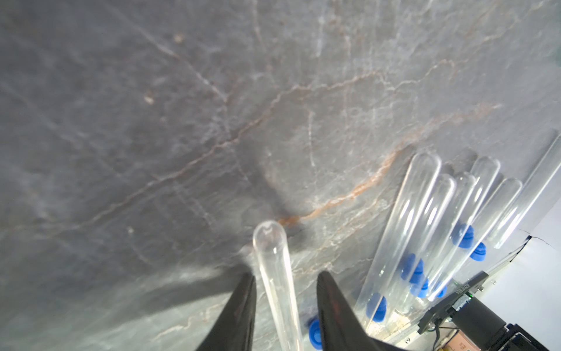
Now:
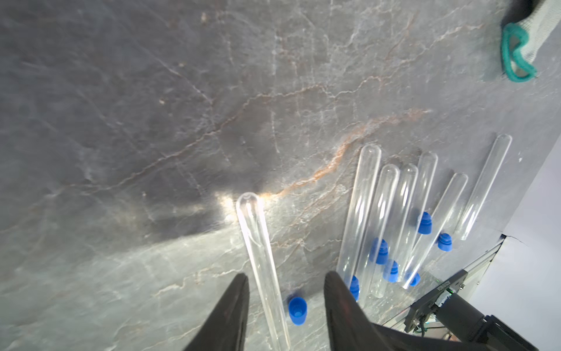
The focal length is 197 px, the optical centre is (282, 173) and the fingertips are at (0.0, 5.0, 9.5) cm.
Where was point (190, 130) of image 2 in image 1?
[195, 141]
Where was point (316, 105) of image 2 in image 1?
[369, 101]
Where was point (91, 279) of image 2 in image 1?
[67, 334]
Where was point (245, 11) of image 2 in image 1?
out of view
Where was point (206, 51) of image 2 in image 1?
[218, 16]
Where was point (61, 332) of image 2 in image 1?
out of view
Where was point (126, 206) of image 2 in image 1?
[106, 247]
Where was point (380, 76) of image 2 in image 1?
[455, 59]
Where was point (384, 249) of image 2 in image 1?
[420, 268]
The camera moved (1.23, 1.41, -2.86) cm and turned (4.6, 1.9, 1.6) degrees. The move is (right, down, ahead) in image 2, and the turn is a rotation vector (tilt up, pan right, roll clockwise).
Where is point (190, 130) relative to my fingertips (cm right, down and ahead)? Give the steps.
Match in image 1: (195, 141)
Lens distortion: small
With the camera's turn undone = (195, 141) rotated by (-4.6, -1.9, -1.6) degrees = (187, 159)
Disparity in y = 159 - 130 = 29 px
Pixels from centre = 159 - 173 = -14 px
Depth = (focal length * move down - pixels from centre * move ahead) / disparity = (197 * 1.41 - (-14) * (-2.86)) / 29 = (277.77 - 40.04) / 29 = 237.73 / 29 = 8.2 cm
Right of the camera = (x - centre x) * depth / focal length = (190 - 282) * 8.2 / 197 = -3.8 cm
Down from the camera = (y - centre y) * depth / focal length = (130 - 173) * 8.2 / 197 = -1.8 cm
Offset = (right, down, depth) - fingertips = (-3.8, -1.8, 8.2) - (0.0, 5.0, 9.5) = (-3.8, -6.8, -1.3) cm
Between the fingers? no
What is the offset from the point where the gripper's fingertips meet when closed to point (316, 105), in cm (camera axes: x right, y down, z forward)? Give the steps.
Match in image 1: (369, 101)
Lens distortion: small
With the camera's turn undone = (369, 101) rotated by (-4.6, -1.9, -1.6) degrees = (357, 117)
Disparity in x = 357 - 316 = 41 px
Pixels from centre = 357 - 282 = 75 px
Depth = (focal length * move right - pixels from centre * move ahead) / disparity = (197 * 1.23 - 75 * (-2.86)) / 41 = (242.31 - (-214.5)) / 41 = 456.81 / 41 = 11.1 cm
Right of the camera ~ 1.9 cm
Down from the camera ~ -3.6 cm
Offset = (right, down, depth) - fingertips = (1.9, -3.6, 11.1) - (0.0, 5.0, 9.5) = (1.9, -8.6, 1.6) cm
Between the fingers? no
